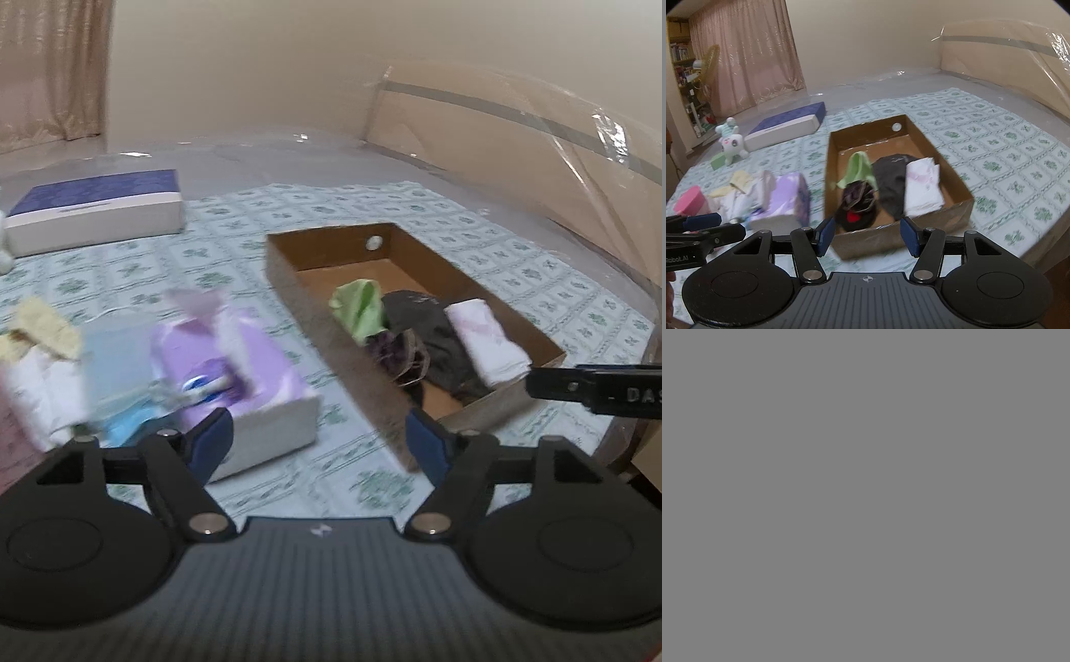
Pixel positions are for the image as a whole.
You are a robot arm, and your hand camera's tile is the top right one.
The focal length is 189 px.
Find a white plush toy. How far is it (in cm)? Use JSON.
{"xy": [731, 143], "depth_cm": 62.5}
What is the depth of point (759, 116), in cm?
125.9
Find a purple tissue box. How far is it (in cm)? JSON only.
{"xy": [785, 200], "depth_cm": 30.8}
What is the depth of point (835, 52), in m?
1.265
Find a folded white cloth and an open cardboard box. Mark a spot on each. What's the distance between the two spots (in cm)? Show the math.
Folded white cloth: at (922, 186), depth ≈ 29.7 cm
Open cardboard box: at (955, 176), depth ≈ 28.5 cm
Gap across the image ≈ 5.5 cm
Depth gap = 29.7 − 28.5 = 1.2 cm
Distance = √(gap across the image² + depth gap²) = √(5.5² + 1.2²) = 5.6 cm
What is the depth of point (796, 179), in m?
0.366
